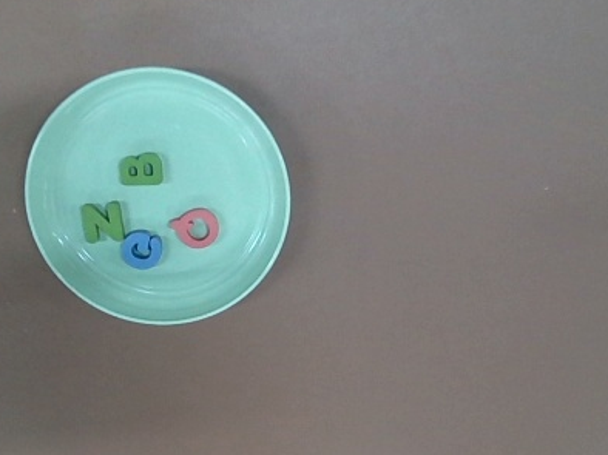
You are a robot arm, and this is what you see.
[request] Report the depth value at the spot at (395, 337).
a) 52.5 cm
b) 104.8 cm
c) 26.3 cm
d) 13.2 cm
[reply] a
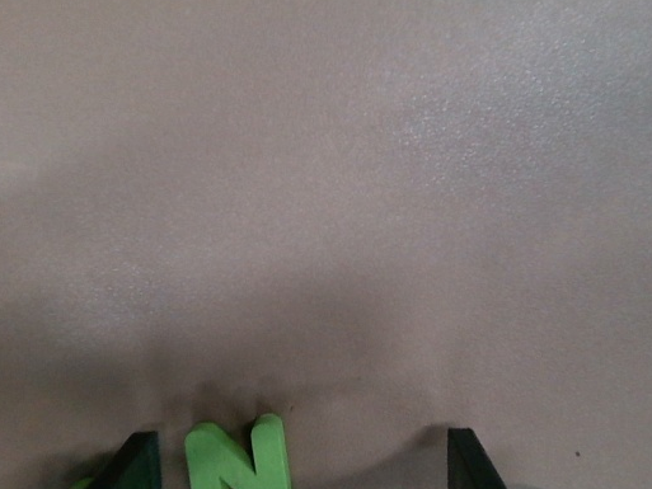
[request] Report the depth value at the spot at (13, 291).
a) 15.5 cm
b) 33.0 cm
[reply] a
